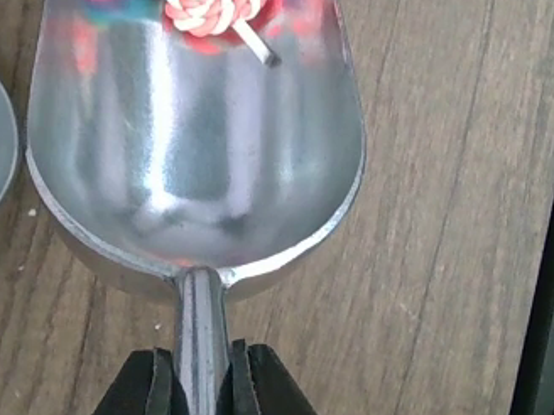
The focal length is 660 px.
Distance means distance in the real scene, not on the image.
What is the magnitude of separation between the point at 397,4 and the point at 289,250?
20.9 cm

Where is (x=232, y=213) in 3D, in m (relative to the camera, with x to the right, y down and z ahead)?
(-0.007, 0.001, 0.105)

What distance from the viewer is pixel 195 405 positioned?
0.081 metres

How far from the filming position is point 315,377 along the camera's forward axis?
0.957 feet

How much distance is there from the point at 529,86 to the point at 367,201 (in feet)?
0.276

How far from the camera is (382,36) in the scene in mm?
282

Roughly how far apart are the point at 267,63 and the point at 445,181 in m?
0.184

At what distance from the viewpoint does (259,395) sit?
78mm

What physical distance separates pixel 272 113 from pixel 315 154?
11 mm

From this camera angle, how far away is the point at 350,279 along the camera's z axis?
0.951 ft

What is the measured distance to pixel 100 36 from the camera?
0.386 ft

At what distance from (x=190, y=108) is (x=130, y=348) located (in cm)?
19.2

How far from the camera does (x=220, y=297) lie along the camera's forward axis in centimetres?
9.1

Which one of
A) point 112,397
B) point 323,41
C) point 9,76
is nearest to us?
point 112,397

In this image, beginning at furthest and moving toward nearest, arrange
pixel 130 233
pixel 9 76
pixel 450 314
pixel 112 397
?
pixel 450 314, pixel 9 76, pixel 130 233, pixel 112 397

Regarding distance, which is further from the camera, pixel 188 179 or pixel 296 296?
pixel 296 296

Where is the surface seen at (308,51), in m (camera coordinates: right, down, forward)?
(0.006, -0.029, 0.122)

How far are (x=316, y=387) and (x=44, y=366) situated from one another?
4.60 inches

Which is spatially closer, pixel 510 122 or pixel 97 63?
pixel 97 63

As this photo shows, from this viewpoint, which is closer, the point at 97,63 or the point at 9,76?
the point at 97,63

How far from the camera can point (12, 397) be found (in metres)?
0.283

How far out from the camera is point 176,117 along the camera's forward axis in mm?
112

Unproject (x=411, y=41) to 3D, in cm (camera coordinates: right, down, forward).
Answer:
(5.6, -7.1, 28.4)
